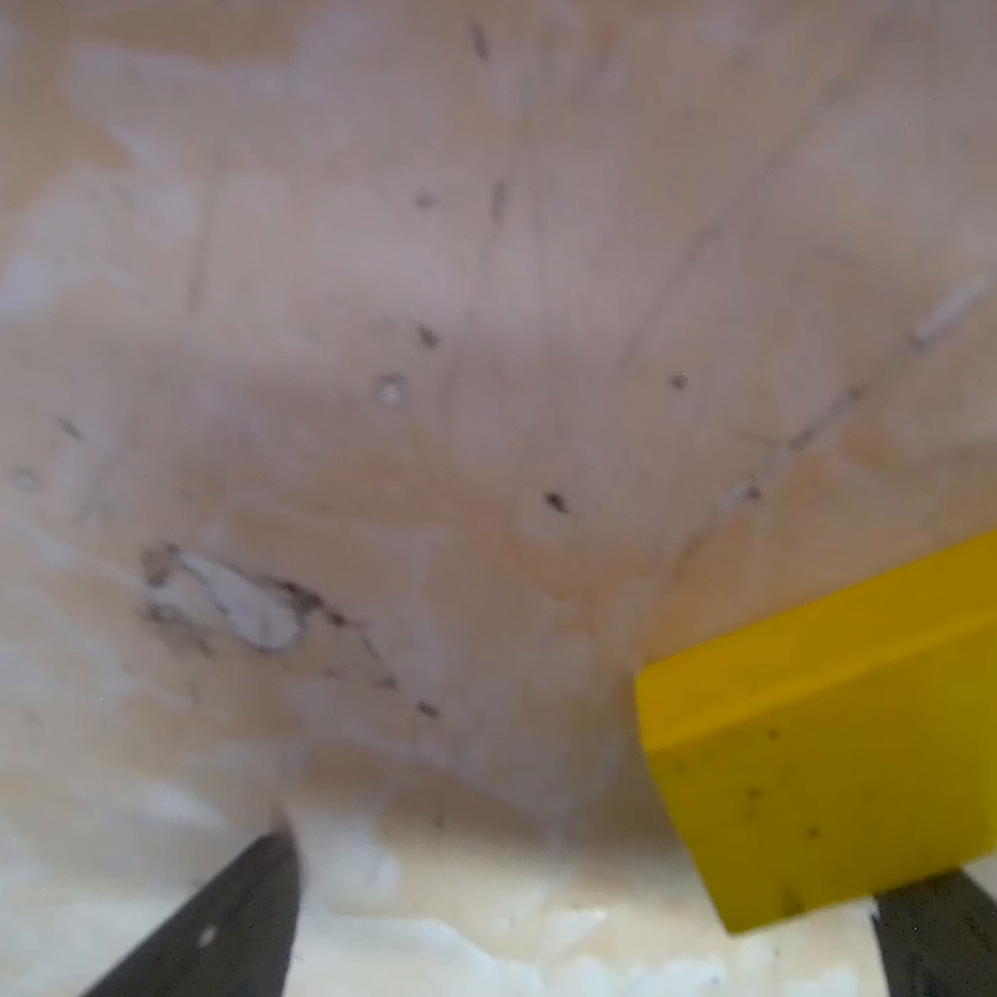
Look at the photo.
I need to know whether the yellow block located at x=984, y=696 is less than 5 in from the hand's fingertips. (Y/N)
Y
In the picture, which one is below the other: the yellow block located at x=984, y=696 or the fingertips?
the fingertips
